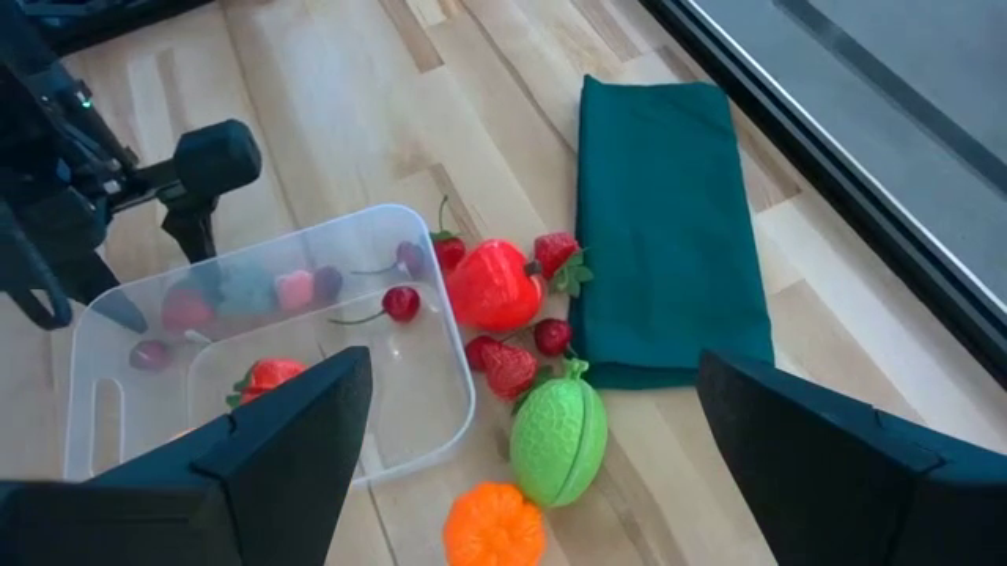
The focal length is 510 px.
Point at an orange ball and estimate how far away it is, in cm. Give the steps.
Position in the image: (496, 527)
Opposite edges: (446, 524), (543, 524)
Apparent size = 543 - 446 = 97 px
True size ≈ 5.0 cm
Depth = focal length · true size / apparent size = 510 · 5.0 / 97 = 26.3 cm
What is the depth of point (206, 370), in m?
0.338
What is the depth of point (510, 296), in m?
0.299
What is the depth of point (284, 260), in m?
0.298
